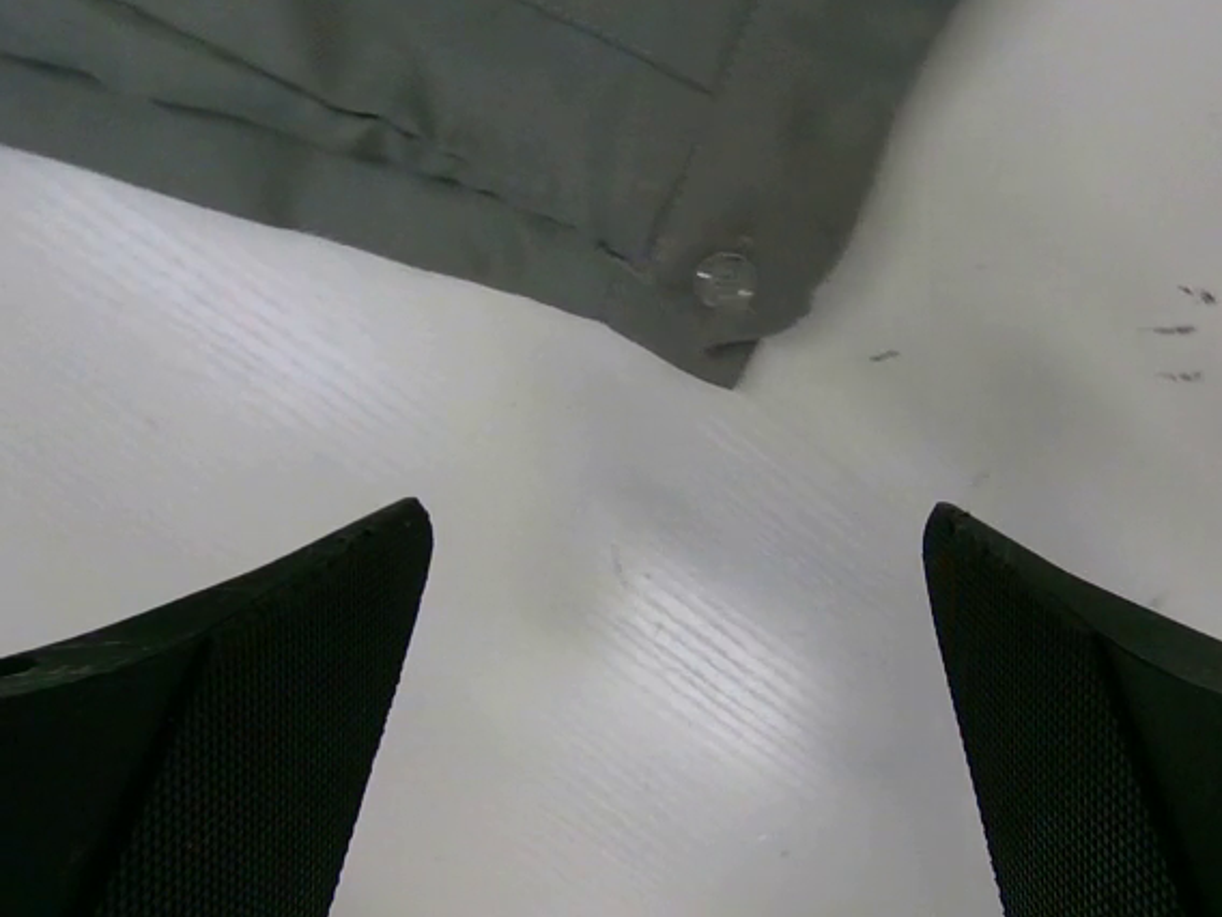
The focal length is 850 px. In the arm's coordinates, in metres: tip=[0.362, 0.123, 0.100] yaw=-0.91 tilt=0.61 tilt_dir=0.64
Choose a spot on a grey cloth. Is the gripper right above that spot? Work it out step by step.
Grey cloth: at (556, 104)
Going straight down, the gripper lands at: (685, 398)
Error right in the picture ≈ -0.029 m
Error up in the picture ≈ 0.076 m
Picture right, in the arm's axes = (cos(yaw), sin(yaw)) = (cos(-0.91), sin(-0.91)) = (0.614, -0.790)
Picture up, in the arm's axes = (-sin(yaw), cos(yaw)) = (0.790, 0.614)
Move = error right × picture right + error up × picture up = -0.029 × (0.614, -0.790) + 0.076 × (0.790, 0.614) = (0.042, 0.070) m
New position = tip + move = (0.362, 0.123) + (0.042, 0.070) = (0.404, 0.193) m
Length of the move = √(0.042² + 0.070²) = 0.082 m
Lined up (within 0.02 m)? 0.082 ≥ 0.02, so no
